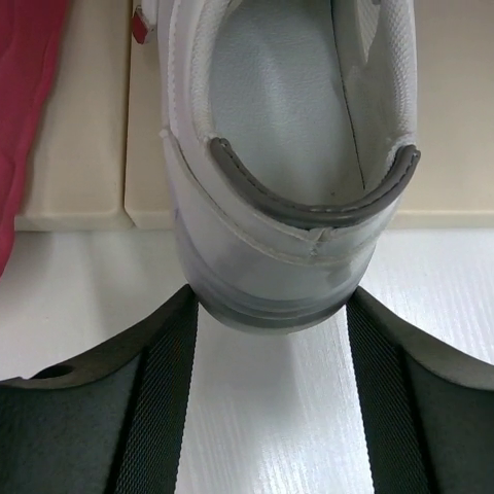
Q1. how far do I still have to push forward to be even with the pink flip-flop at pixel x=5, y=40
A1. 61 mm

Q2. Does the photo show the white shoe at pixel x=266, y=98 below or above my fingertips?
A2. above

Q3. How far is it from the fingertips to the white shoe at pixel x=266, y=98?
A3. 86 mm

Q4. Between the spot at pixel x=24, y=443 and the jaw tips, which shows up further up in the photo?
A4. the jaw tips

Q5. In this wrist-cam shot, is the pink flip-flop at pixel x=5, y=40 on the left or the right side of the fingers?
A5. left

